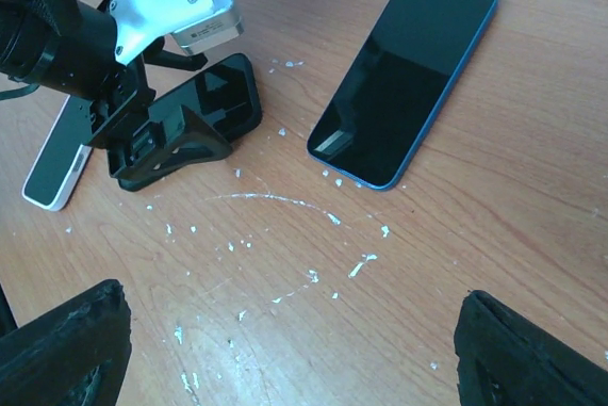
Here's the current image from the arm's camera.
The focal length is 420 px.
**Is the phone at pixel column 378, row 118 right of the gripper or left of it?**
right

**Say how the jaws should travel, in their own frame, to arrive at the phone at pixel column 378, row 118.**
right by 5.3 cm, down by 2.8 cm, forward by 18.2 cm

